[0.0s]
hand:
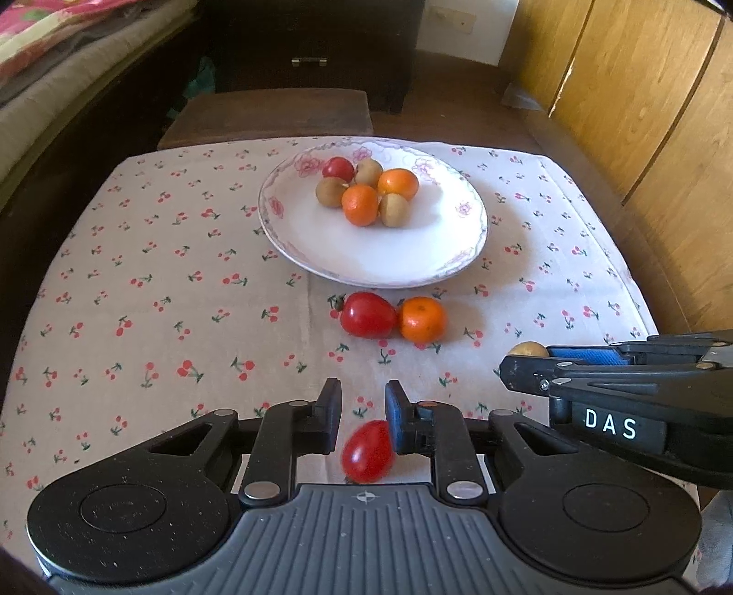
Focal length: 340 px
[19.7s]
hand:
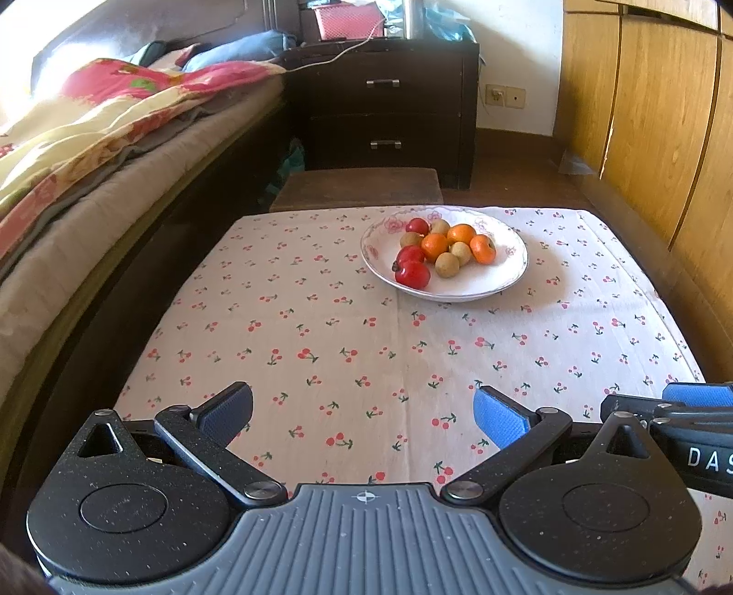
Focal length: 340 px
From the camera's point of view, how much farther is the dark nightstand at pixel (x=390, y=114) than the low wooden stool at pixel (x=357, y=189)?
36.6 centimeters
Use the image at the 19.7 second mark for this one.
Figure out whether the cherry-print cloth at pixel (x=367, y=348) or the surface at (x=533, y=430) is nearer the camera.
the surface at (x=533, y=430)
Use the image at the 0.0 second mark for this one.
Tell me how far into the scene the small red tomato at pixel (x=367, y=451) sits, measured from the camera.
16.8 centimeters
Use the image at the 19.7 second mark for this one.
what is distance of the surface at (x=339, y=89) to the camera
88.2 centimeters
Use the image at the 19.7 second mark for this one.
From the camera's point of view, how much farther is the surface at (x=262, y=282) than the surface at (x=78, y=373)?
15.4 centimeters
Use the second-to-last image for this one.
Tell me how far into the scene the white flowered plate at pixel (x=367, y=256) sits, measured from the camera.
26.8 centimeters
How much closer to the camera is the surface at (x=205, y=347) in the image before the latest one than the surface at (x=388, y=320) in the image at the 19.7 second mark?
12.1 centimeters
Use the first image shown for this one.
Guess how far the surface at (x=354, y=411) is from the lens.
20.3 centimeters
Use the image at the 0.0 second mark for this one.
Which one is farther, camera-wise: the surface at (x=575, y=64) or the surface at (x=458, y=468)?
the surface at (x=575, y=64)
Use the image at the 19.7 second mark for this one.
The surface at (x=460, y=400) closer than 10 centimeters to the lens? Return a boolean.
false
